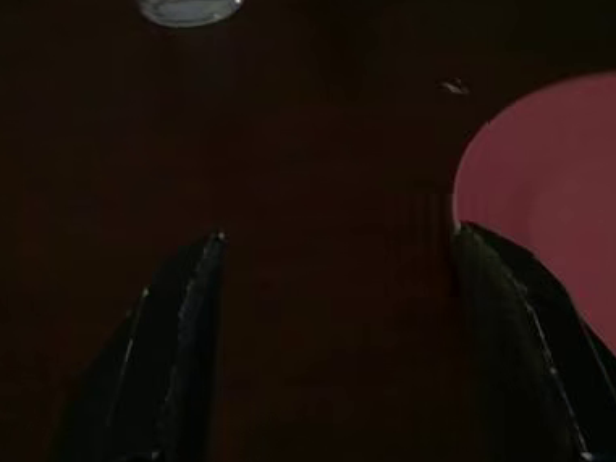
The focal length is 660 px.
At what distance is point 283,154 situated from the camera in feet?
0.982

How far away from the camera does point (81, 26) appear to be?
0.393 metres

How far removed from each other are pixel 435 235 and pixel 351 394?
0.077 metres

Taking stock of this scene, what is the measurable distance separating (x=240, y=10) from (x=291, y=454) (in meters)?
0.284

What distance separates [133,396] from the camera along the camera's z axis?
0.235 ft

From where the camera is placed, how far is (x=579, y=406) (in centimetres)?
7.2

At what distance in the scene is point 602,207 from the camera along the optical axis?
0.889 ft

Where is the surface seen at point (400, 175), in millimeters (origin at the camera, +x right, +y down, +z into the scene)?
(39, -25, 284)

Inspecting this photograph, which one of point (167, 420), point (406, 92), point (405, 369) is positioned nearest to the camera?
point (167, 420)

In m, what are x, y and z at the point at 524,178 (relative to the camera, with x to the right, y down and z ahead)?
(0.090, -0.022, 0.276)

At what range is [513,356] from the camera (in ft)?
0.274

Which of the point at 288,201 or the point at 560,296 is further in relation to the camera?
the point at 288,201

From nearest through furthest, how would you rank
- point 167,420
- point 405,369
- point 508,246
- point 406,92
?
point 167,420 → point 508,246 → point 405,369 → point 406,92

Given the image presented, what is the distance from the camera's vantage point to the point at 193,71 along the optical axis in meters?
0.351

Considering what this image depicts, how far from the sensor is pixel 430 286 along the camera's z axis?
244mm

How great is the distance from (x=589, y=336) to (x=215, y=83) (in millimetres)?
288

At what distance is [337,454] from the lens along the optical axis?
0.664 feet

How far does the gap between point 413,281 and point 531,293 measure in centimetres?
16.1

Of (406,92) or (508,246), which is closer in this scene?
(508,246)

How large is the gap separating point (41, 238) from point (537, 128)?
0.216 m

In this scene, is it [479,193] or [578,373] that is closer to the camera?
[578,373]

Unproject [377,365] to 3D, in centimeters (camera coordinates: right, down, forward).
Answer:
(2.3, 4.4, 22.2)

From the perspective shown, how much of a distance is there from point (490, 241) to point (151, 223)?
0.195m
